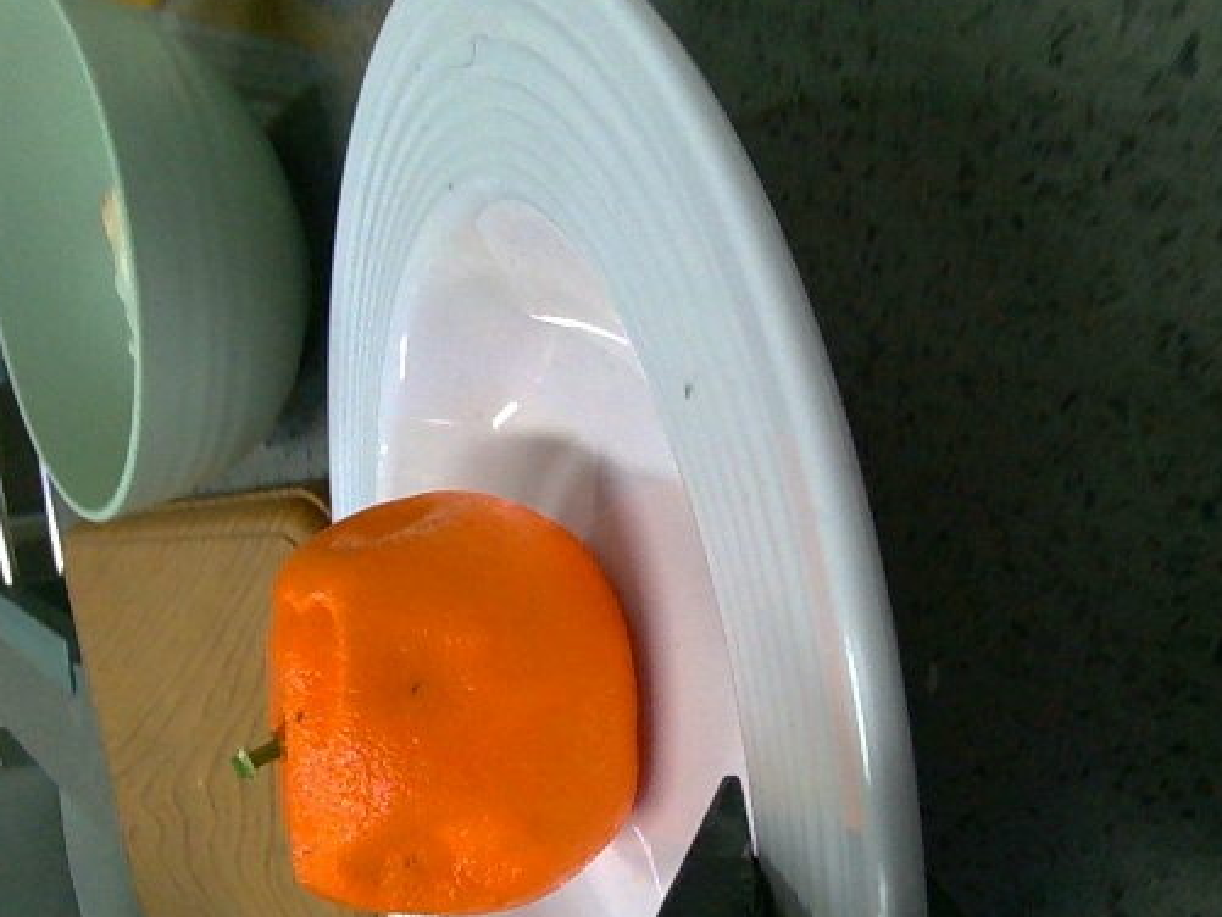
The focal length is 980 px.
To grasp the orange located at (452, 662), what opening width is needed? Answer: About 2.2 in
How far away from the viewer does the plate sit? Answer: About 5.9 in
